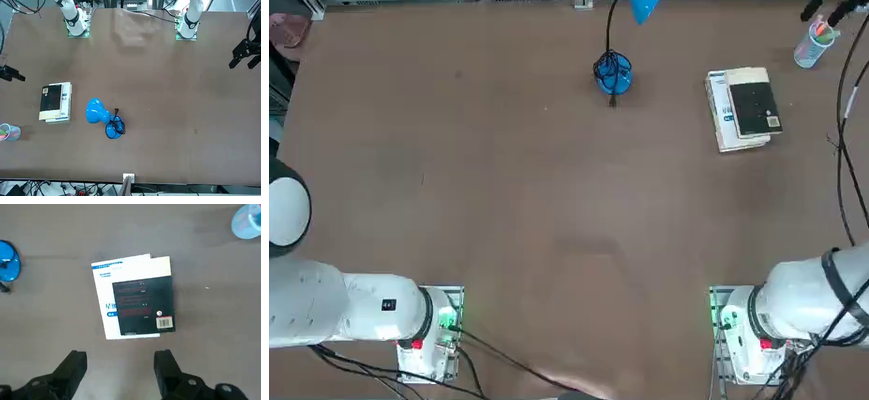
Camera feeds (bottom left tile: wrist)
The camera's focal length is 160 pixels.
Which is nearest the camera out of the spot at x=7, y=341 and the spot at x=233, y=238? The spot at x=233, y=238
How far off is the spot at x=181, y=367 from whoever took this picture? 20.6 inches
I want to know how far the book at x=143, y=306 is from the camera. 17.5 inches
which one closer to camera, the spot at x=7, y=265 or the spot at x=133, y=238? The spot at x=133, y=238
